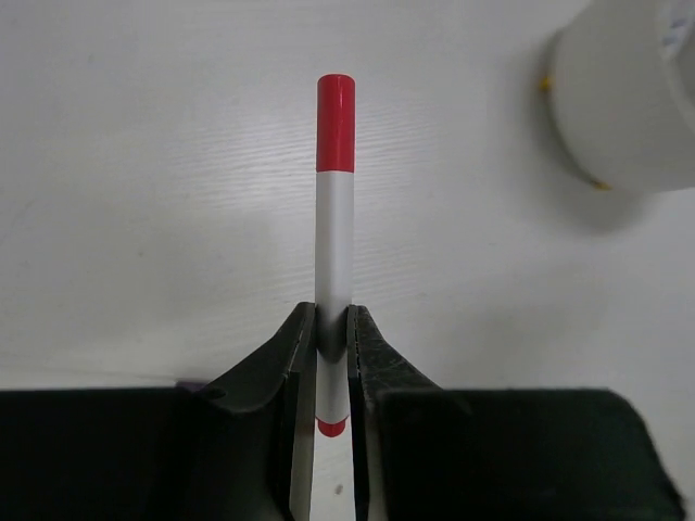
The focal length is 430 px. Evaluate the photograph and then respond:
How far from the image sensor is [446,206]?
278 millimetres

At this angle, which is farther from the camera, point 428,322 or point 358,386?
point 428,322

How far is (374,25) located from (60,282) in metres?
0.231

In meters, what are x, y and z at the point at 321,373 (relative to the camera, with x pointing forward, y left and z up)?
(0.143, 0.010, -0.036)

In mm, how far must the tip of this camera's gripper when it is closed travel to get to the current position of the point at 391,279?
118

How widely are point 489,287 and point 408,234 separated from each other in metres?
0.069

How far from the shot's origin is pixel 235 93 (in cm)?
23.5

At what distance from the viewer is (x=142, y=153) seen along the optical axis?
21.8 centimetres

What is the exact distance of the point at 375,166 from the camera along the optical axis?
0.858 feet

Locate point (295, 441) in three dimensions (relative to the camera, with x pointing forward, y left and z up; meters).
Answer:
(0.085, 0.011, -0.035)

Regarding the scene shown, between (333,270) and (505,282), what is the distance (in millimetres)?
186

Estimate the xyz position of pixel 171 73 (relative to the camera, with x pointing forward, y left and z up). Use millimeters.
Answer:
(224, 96, 103)

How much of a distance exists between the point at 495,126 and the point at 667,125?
3.87 inches

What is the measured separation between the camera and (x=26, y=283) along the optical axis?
0.199 m

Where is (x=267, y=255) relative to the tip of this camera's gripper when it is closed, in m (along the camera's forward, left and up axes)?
(0.088, 0.040, 0.022)

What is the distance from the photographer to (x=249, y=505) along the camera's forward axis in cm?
6.1

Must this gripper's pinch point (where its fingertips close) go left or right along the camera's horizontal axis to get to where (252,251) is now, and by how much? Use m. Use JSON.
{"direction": "left", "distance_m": 0.048}

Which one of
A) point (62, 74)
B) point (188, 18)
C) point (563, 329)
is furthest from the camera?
point (563, 329)

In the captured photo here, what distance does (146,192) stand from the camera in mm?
218

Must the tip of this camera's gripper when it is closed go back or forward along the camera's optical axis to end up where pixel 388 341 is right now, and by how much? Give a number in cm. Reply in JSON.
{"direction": "forward", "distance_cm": 11.1}

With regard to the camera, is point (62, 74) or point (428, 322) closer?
point (62, 74)

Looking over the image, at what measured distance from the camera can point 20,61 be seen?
202mm

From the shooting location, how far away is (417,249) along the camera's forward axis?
269 millimetres

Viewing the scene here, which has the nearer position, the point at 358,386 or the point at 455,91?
the point at 358,386

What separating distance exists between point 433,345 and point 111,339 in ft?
0.601

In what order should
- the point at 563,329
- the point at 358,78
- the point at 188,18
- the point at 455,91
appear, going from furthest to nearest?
the point at 563,329, the point at 455,91, the point at 358,78, the point at 188,18

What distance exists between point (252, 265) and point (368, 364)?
0.517 feet
